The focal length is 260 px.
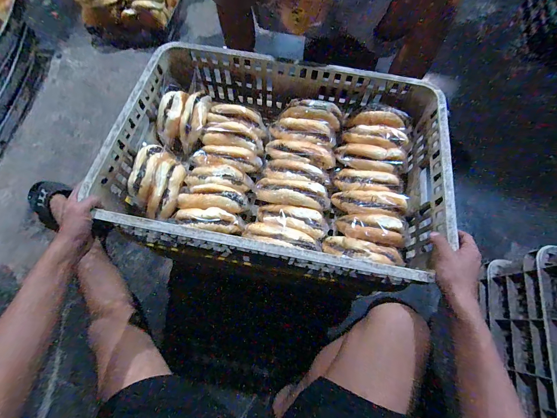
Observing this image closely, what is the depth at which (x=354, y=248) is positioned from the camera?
470 millimetres

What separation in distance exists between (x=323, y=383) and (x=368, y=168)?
416 mm

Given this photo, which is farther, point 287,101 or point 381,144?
point 287,101

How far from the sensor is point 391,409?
1.191 ft

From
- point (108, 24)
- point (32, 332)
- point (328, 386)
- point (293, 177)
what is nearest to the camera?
point (32, 332)

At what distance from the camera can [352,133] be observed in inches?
22.65

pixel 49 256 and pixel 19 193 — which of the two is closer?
pixel 49 256

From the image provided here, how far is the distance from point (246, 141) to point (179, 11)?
1.212 metres

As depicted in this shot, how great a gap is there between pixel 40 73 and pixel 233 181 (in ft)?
3.791

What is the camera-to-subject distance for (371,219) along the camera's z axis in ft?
1.600

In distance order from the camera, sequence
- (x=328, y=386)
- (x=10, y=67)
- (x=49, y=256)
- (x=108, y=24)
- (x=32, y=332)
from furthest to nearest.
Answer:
1. (x=108, y=24)
2. (x=10, y=67)
3. (x=328, y=386)
4. (x=49, y=256)
5. (x=32, y=332)

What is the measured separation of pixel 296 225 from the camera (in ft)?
1.568

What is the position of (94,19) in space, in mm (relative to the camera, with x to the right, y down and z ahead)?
(-779, -804, 1097)

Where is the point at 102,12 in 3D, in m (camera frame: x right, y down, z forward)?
(-0.738, -0.824, 1.083)

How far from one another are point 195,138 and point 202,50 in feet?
0.638

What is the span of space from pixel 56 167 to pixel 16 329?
0.926 metres

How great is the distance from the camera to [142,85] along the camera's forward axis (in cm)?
52.5

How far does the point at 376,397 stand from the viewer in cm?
38.1

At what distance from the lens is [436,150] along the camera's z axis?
0.508m

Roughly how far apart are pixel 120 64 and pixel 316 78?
1.023 meters

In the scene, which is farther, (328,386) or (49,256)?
(328,386)

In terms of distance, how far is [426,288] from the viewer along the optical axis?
1.298ft

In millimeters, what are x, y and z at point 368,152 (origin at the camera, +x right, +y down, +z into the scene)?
(191, -120, 549)
